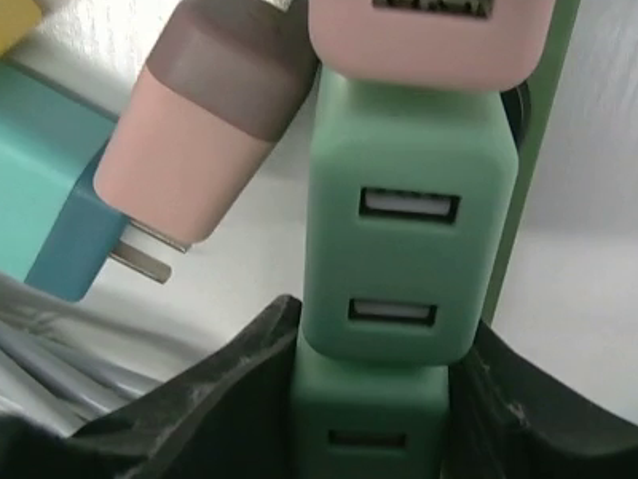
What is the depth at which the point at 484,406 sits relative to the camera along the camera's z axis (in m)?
0.082

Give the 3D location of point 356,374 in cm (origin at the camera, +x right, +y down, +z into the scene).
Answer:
(0.6, 2.2, 10.1)

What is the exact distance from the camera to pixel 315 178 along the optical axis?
79 millimetres

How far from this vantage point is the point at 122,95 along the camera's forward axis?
154mm

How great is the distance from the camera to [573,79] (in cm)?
14.2

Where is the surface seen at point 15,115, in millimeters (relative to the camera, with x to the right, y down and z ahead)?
(-64, -26, 138)

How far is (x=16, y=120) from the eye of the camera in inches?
5.42

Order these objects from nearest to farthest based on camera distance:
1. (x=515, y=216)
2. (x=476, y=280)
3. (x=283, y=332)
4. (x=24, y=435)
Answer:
(x=24, y=435), (x=476, y=280), (x=283, y=332), (x=515, y=216)

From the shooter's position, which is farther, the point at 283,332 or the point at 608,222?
the point at 608,222

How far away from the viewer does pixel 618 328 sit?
18.9 cm

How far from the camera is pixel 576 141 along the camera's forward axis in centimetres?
15.1

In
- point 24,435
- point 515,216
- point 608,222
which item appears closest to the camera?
point 24,435

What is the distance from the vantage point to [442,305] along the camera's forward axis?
0.287 ft

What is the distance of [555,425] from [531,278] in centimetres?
11.6

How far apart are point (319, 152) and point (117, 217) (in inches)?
3.24

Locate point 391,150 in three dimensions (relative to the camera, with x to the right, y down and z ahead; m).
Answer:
(0.009, -0.011, 0.074)

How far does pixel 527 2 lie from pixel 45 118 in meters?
0.114

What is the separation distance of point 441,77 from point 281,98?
0.045 meters

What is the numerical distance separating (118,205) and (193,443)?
74 mm

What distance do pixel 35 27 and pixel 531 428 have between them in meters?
0.136

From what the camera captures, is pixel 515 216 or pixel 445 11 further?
pixel 515 216

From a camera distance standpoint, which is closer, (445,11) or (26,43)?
(445,11)

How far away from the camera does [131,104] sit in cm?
11.4
